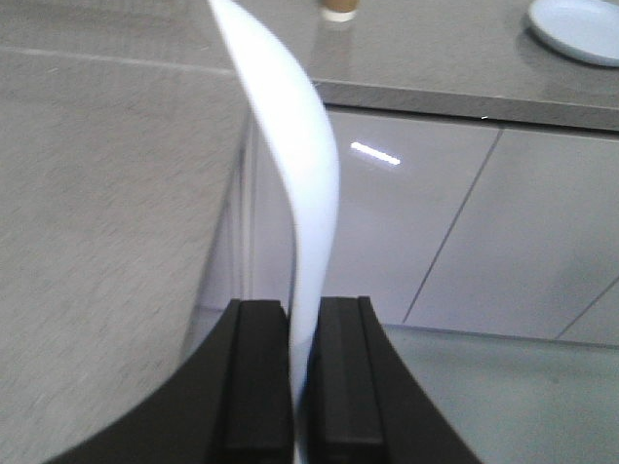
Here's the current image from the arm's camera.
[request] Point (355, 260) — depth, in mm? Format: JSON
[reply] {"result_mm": 1072}
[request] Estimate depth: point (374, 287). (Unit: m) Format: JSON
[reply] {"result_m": 1.148}
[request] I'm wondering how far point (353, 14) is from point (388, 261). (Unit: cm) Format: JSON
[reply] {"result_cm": 51.6}
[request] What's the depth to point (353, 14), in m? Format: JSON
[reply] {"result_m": 0.849}
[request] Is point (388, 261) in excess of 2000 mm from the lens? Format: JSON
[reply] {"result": false}
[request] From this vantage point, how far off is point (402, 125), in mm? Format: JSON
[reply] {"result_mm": 784}
